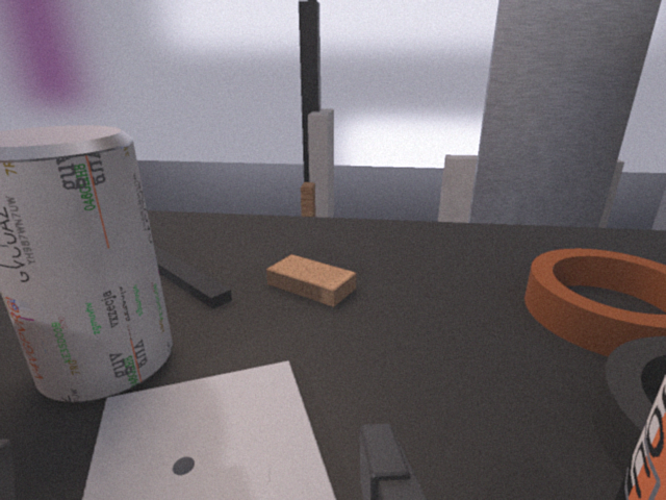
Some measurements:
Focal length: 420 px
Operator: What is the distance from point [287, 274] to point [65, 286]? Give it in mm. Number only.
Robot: 145
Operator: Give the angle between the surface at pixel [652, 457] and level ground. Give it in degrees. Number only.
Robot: 90
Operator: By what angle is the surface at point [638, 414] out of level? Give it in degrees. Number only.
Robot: 0
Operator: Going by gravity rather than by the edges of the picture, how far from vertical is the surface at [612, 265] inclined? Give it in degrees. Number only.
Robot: 0
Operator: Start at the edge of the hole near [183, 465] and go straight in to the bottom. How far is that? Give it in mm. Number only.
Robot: 7
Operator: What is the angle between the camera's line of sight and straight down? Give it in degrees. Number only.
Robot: 66
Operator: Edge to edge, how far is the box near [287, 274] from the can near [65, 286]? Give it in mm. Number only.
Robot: 82
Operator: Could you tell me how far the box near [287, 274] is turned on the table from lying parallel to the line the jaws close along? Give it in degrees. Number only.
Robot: 35
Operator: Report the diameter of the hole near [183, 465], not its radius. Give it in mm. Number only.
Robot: 8
